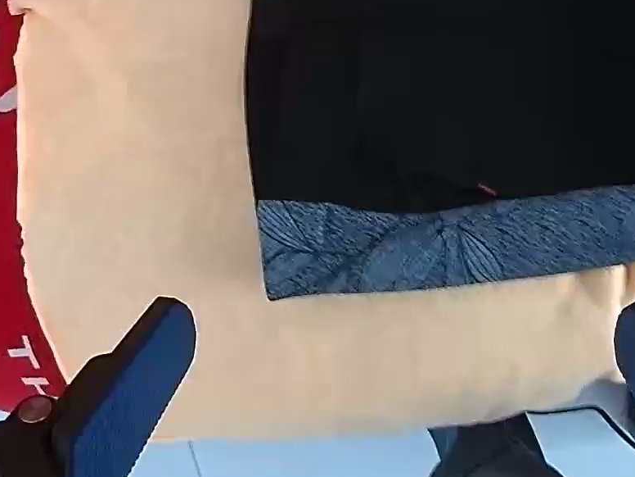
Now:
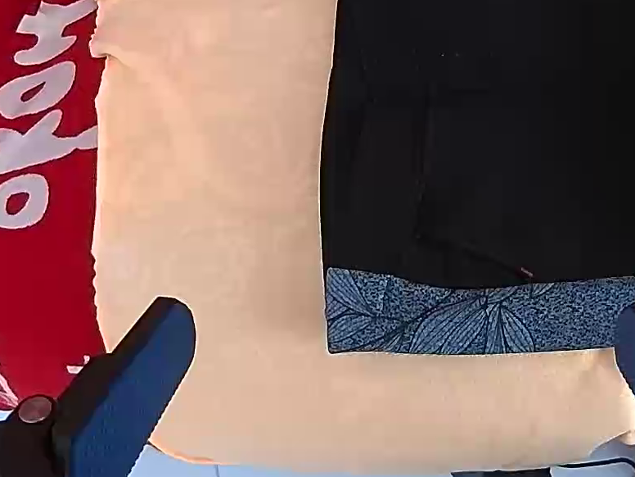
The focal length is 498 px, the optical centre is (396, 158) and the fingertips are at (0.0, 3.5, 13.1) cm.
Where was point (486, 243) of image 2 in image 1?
[435, 165]
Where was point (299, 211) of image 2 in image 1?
[228, 151]
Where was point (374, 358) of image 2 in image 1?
[320, 302]
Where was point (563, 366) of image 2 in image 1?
[537, 296]
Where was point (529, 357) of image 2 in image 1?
[497, 288]
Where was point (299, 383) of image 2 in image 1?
[241, 339]
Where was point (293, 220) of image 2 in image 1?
[222, 161]
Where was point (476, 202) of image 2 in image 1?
[421, 117]
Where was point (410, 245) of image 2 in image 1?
[351, 175]
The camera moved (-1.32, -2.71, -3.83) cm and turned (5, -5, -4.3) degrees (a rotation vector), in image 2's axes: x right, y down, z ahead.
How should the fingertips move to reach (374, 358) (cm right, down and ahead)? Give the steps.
Match in image 1: (320, 302)
Lens distortion: small
With the camera's turn undone = (320, 302) rotated by (-5, 5, 4.3) degrees = (350, 344)
Shift in x = 350 - 374 = -24 px
Pixels from centre = 350 - 396 = -46 px
Depth = (focal length * move right - pixels from centre * move ahead) / shift = (498 * (-1.32) - (-46) * (-3.83)) / (-24) = (-657.36 - 176.18) / (-24) = -833.54 / (-24) = 34.7 cm
Right of the camera: about -1.7 cm
Down from the camera: about 14.8 cm
Offset = (right, down, depth) - fingertips = (-1.7, 14.8, 34.7) - (0.0, 3.5, 13.1) = (-1.7, 11.3, 21.6) cm
Would closing now pinch that exact spot? no
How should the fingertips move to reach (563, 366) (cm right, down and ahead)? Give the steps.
Match in image 1: (537, 296)
Lens distortion: too large to triangulate
Depth: about 33.5 cm
Right of the camera: about 12.4 cm
Down from the camera: about 15.6 cm
Offset = (right, down, depth) - fingertips = (12.4, 15.6, 33.5) - (0.0, 3.5, 13.1) = (12.4, 12.1, 20.4) cm
Would closing now pinch that exact spot? no
